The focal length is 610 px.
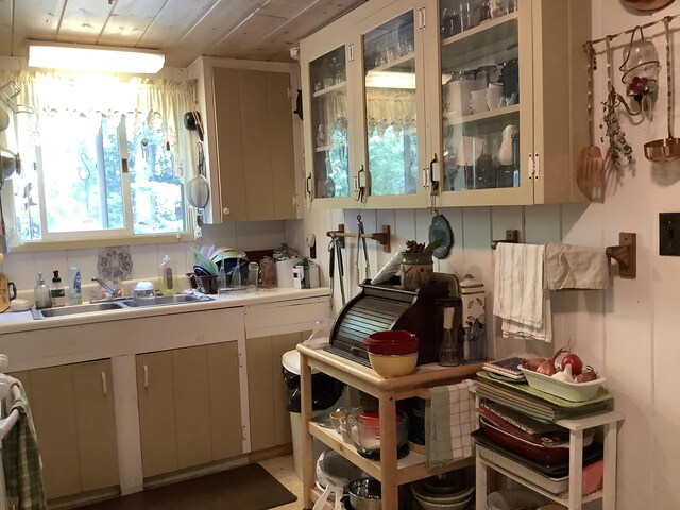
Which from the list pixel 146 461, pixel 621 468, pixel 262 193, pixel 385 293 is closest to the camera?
pixel 621 468

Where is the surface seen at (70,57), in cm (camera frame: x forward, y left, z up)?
(306, 135, 99)

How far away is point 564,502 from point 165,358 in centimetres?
202

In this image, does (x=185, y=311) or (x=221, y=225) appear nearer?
(x=185, y=311)

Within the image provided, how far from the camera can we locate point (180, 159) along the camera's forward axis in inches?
143

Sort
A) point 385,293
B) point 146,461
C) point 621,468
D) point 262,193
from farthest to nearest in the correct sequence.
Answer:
point 262,193 > point 146,461 > point 385,293 > point 621,468

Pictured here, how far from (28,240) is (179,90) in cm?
119

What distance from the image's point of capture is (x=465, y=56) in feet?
6.74

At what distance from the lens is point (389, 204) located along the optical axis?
7.95ft

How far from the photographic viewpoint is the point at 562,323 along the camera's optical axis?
1987 mm

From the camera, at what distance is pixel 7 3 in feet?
8.18

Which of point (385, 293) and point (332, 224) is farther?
point (332, 224)

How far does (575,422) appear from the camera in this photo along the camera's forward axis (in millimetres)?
1698

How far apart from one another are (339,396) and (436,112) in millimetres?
1407

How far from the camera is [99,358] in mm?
2910

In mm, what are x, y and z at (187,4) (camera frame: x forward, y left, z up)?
(2625, 655, 1076)

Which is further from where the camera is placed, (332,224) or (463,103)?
(332,224)

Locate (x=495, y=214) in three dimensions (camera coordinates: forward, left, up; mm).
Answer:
(2238, -571, 150)

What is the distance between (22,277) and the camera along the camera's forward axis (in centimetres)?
328

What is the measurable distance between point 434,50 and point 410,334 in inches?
38.7

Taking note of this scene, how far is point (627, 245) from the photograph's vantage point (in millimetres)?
1745

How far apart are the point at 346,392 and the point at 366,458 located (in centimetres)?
74

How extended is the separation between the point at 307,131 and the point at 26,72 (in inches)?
60.9
